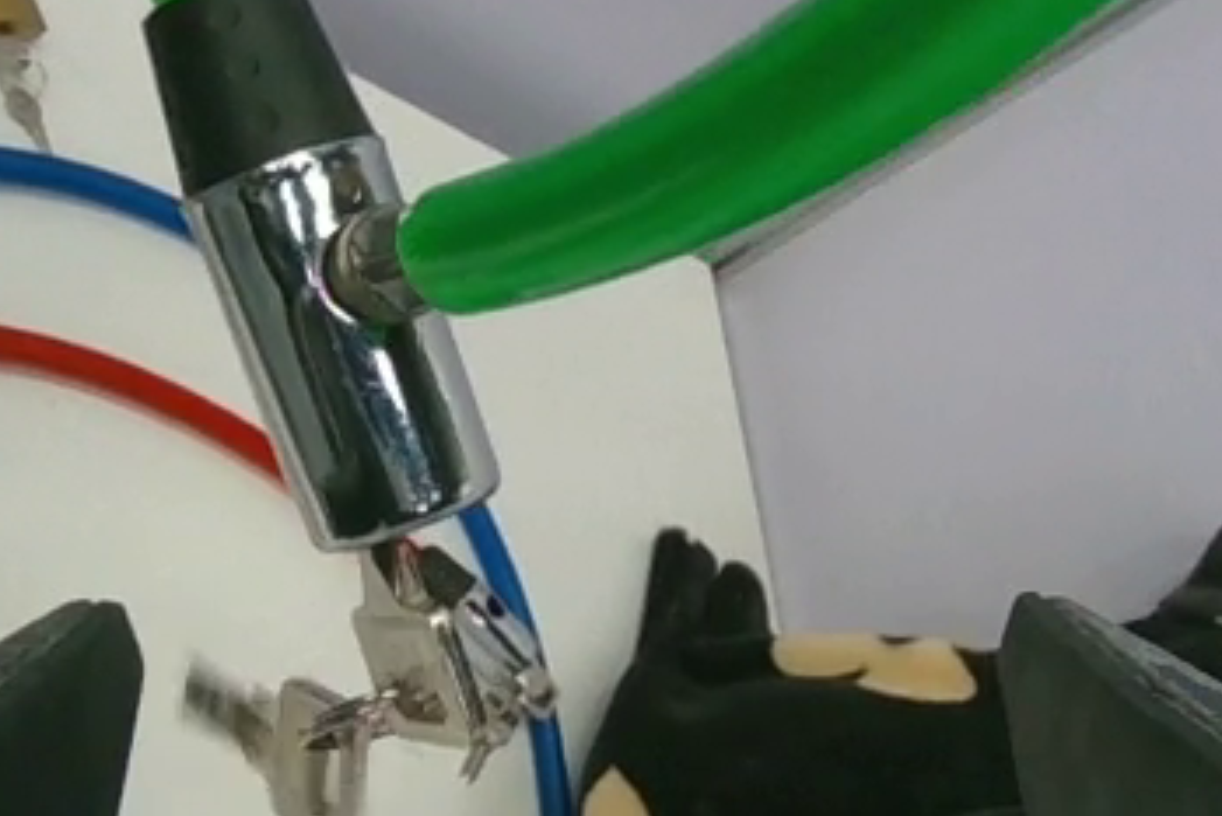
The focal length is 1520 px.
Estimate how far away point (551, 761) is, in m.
0.609
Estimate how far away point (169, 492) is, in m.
0.536
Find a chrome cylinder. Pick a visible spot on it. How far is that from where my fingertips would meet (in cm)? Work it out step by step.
Where the fingertips would meet: at (568, 627), depth ≈ 15.0 cm
Chrome cylinder: at (358, 379), depth ≈ 14.4 cm
Forward = object depth - fingertip depth = 14.4 - 15.0 = -0.6 cm
Right of the fingertips ≈ -2.0 cm
Down from the fingertips ≈ -2.4 cm
Total distance = sqrt(forward^2 + right^2 + down^2) = sqrt((-0.6)^2 + (-2.0)^2 + (-2.4)^2) = 3.2 cm
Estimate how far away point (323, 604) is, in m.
0.567
